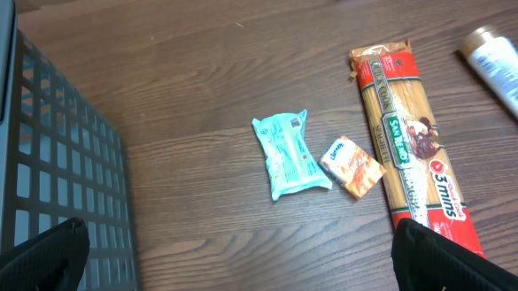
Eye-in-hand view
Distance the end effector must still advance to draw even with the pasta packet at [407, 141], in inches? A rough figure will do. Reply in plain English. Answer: Counting only the direction the gripper points, the pasta packet at [407, 141] is ahead of the jaw tips by 10in.
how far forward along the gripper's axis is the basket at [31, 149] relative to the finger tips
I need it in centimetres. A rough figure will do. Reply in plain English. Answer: Looking down the gripper's axis, the fingertips are behind the basket at [31, 149] by 13cm.
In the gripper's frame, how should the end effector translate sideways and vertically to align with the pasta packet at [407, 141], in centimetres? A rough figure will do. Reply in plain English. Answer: Aligning the claw with the pasta packet at [407, 141] in the gripper frame takes 23cm to the right and 10cm down.
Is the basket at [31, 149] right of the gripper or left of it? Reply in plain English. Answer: For alignment with the basket at [31, 149], the direction of travel is left.
